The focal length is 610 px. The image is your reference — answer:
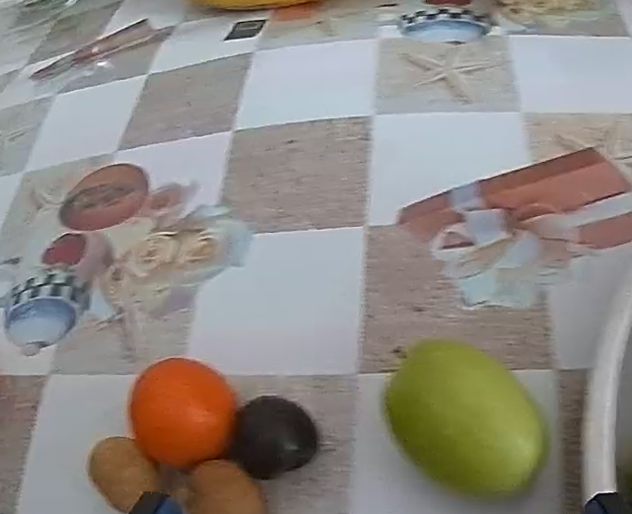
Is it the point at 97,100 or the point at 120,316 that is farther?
the point at 97,100

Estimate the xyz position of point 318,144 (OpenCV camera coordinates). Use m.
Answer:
(0.001, -0.049, 0.263)

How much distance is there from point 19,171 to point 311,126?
0.17 meters

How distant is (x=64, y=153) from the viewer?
1.023 ft

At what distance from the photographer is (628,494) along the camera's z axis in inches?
5.43

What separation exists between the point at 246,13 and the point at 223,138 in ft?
0.39

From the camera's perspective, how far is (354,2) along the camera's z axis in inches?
13.07

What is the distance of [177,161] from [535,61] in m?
0.18

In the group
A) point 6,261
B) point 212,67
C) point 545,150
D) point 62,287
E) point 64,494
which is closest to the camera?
point 64,494

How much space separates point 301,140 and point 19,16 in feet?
1.21

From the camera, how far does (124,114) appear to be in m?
0.31

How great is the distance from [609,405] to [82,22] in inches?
17.16

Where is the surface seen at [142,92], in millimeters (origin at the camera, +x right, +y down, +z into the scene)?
(-97, -94, 322)

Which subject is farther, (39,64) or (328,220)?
(39,64)

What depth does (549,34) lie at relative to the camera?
0.916ft

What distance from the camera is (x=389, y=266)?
0.22m

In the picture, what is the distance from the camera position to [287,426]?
0.17 metres

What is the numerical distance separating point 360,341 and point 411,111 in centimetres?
11.3

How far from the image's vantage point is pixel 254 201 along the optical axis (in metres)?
0.25

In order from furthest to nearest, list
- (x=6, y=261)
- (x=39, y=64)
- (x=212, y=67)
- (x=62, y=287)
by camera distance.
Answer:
(x=39, y=64) → (x=212, y=67) → (x=6, y=261) → (x=62, y=287)

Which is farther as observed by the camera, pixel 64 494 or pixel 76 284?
pixel 76 284

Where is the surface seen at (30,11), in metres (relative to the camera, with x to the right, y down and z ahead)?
(-0.256, -0.225, 0.468)

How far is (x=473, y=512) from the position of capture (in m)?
0.17
